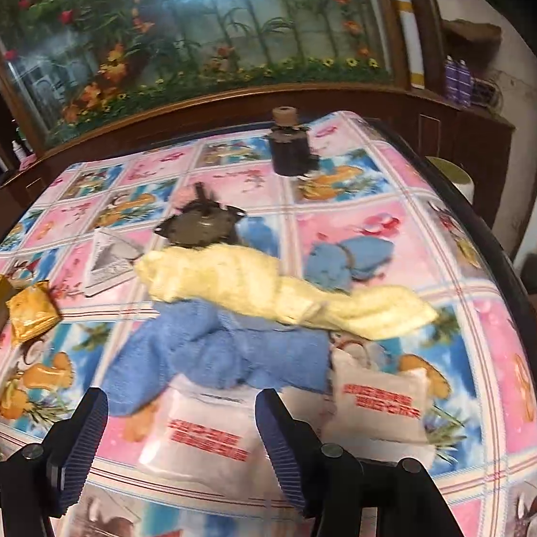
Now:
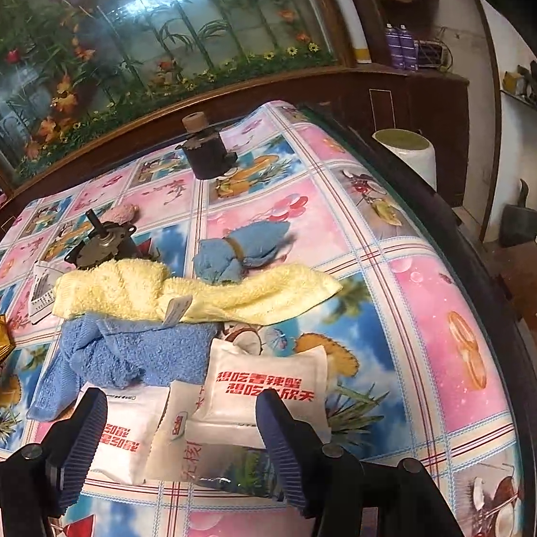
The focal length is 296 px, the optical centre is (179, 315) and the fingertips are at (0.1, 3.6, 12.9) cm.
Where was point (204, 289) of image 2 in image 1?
[318, 294]
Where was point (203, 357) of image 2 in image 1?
[325, 366]
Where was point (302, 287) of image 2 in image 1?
[407, 310]
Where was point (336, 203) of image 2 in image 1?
[427, 233]
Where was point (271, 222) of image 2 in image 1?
[372, 238]
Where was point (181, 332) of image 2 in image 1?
[305, 337]
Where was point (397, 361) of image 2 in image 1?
[478, 390]
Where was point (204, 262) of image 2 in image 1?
[320, 266]
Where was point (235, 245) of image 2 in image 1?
[349, 254]
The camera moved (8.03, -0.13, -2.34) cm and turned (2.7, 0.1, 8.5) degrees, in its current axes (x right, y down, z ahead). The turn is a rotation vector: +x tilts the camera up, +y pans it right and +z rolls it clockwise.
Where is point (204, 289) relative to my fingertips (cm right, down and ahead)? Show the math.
Same point in image 1: (318, 294)
Lens distortion: too large to triangulate
Estimated depth ≈ 22.4 cm
Right of the camera = (x − centre x) × depth ÷ focal length = (204 − 179) × 22.4 ÷ 296 = 1.9 cm
Down from the camera = (y − centre y) × depth ÷ focal length = (289 − 315) × 22.4 ÷ 296 = -2.0 cm
From the fingertips = (right, down, depth) − fingertips = (1.9, -2.0, 22.4) − (0.1, 3.6, 12.9) = (1.8, -5.6, 9.5) cm
Between the fingers? no
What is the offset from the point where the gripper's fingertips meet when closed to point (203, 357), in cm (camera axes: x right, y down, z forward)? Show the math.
Same point in image 1: (325, 366)
Lens distortion: too large to triangulate
Estimated depth ≈ 19.1 cm
Right of the camera = (x − centre x) × depth ÷ focal length = (203 − 179) × 19.1 ÷ 296 = 1.5 cm
Down from the camera = (y − centre y) × depth ÷ focal length = (357 − 315) × 19.1 ÷ 296 = 2.7 cm
From the fingertips = (right, down, depth) − fingertips = (1.5, 2.7, 19.1) − (0.1, 3.6, 12.9) = (1.4, -0.9, 6.2) cm
Between the fingers? no
